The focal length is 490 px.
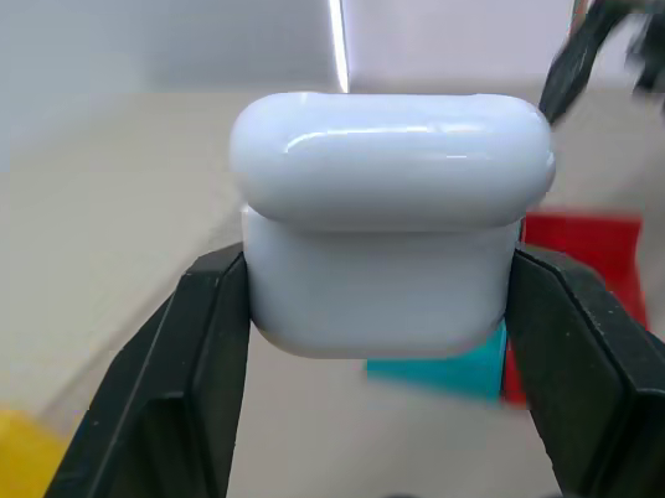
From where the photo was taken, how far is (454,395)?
0.251m

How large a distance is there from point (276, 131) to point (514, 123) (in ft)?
0.119

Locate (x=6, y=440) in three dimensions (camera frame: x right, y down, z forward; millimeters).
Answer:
(-112, 66, 167)

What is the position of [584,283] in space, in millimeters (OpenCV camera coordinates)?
(40, 5, 79)

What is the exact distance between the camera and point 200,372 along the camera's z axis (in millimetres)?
63

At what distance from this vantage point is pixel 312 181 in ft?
0.238

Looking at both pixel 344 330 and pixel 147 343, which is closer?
pixel 147 343

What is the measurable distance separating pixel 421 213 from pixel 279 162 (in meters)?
0.023

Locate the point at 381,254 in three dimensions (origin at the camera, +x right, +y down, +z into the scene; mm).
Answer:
(8, 1, 85)

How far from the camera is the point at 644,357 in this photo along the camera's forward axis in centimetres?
6.4

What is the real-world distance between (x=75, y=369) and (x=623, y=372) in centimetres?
29.8

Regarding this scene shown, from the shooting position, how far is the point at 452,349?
3.67 inches

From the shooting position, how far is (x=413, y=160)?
0.238 ft

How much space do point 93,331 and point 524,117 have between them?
0.311 metres

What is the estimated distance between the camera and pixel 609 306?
0.072 meters

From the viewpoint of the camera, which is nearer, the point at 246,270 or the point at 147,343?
the point at 147,343

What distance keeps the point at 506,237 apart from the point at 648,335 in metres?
0.026

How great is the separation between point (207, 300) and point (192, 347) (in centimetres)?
1.1

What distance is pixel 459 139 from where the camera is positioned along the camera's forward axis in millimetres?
73

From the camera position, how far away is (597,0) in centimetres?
20.2
